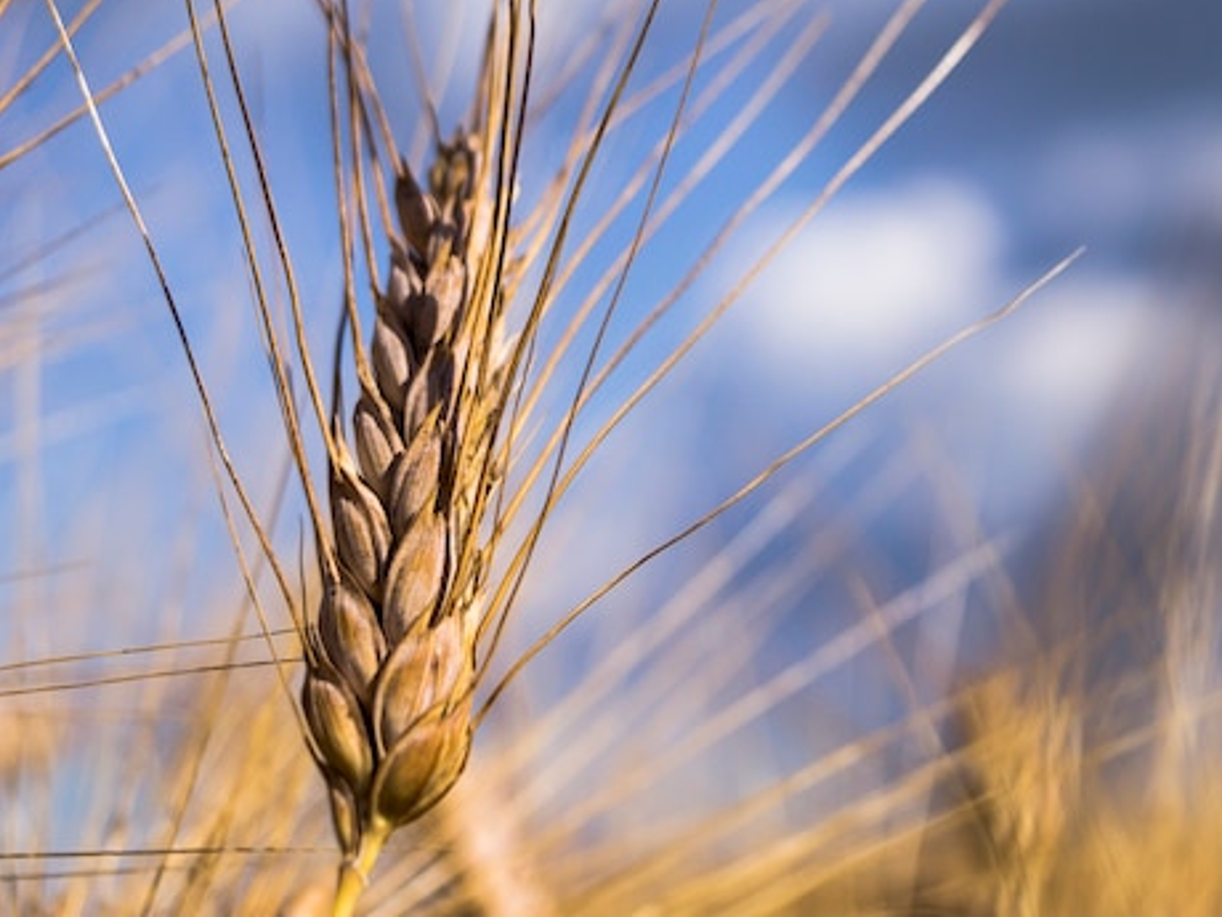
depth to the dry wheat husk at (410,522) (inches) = 9.9
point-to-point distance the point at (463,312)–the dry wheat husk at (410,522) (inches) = 0.9
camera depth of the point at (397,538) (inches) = 10.0
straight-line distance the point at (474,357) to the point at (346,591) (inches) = 1.0
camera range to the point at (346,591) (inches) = 9.9
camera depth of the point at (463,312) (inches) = 10.3
